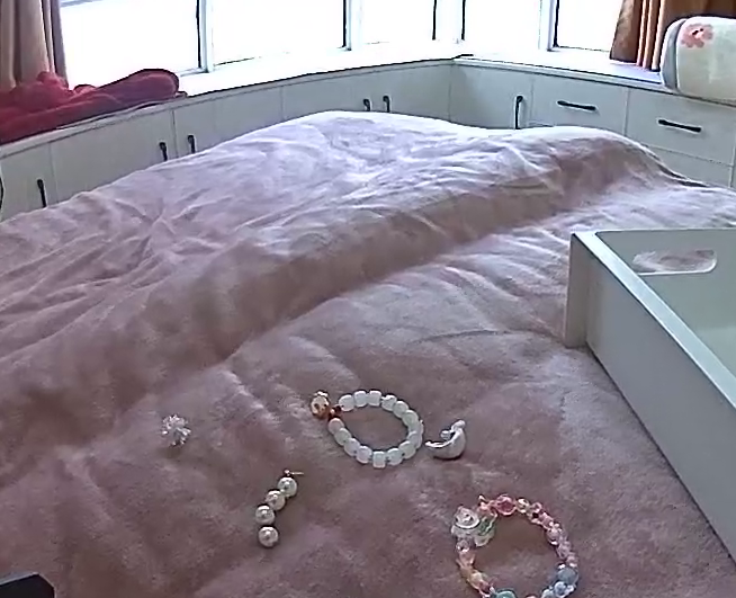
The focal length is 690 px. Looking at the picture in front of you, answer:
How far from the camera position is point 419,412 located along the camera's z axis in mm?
472

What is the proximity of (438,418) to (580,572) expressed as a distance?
0.158 m

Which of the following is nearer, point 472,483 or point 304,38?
point 472,483

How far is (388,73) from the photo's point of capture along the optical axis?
2238 millimetres

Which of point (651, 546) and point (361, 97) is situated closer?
point (651, 546)

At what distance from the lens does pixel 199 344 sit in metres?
0.560

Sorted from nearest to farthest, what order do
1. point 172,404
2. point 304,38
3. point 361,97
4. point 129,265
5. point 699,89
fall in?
point 172,404 → point 129,265 → point 699,89 → point 361,97 → point 304,38

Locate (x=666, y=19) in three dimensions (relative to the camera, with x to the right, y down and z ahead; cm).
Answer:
(94.5, -99.5, 207.4)

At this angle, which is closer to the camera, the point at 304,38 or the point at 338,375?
the point at 338,375

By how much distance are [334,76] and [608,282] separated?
1.787 metres

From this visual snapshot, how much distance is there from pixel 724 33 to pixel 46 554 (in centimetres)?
188.8

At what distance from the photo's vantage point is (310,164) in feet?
3.737

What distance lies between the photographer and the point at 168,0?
2.305 meters

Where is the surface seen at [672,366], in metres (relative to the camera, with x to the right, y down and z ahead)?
(0.182, 0.038, 0.386)

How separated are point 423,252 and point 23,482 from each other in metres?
0.434

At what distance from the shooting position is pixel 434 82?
238.7cm

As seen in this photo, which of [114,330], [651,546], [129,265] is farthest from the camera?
[129,265]

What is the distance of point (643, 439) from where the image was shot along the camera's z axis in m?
0.435

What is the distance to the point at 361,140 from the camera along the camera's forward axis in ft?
4.046

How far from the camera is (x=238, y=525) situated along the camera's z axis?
393 mm

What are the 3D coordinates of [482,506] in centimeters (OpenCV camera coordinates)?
(6.5, 12.1, 38.8)

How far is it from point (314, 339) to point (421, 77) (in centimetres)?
196.6

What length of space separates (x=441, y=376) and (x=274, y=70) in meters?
1.899
